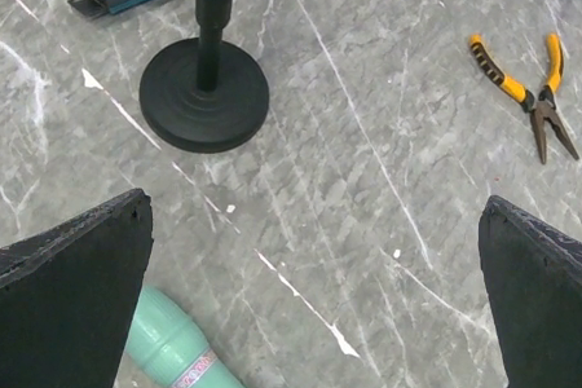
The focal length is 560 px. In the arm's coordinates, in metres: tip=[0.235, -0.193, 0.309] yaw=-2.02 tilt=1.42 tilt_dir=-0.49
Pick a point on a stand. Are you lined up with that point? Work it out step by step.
Stand: pixel (203, 80)
Where the gripper would land if it went straight down: (228, 365)
Gap right in the picture ~ -0.046 m
Gap up in the picture ~ 0.211 m
Picture right, in the arm's axes = (cos(yaw), sin(yaw)) = (cos(-2.02), sin(-2.02)) = (-0.434, -0.901)
Picture up, in the arm's axes = (-sin(yaw), cos(yaw)) = (0.901, -0.434)
Move = gap right * picture right + gap up * picture up = -0.046 * (-0.434, -0.901) + 0.211 * (0.901, -0.434) = (0.210, -0.050) m
Target = tip + move = (0.235, -0.193) + (0.210, -0.050) = (0.445, -0.243) m
Length of the move = sqrt(0.210**2 + (-0.050)**2) = 0.216 m
Lined up (within 0.02 m)? 0.216 >= 0.02, so no
